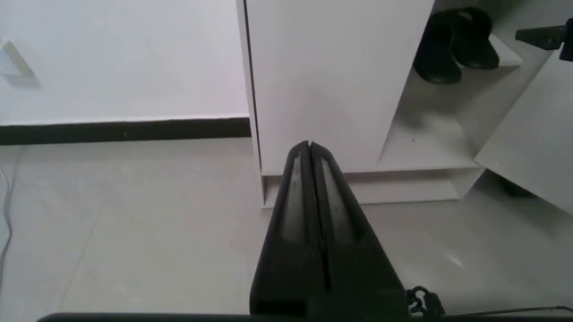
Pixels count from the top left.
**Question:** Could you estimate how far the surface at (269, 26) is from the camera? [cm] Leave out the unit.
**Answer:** 31.1

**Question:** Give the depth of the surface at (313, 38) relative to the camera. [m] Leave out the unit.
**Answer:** 0.324

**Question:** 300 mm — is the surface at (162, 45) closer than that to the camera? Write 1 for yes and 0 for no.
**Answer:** 0

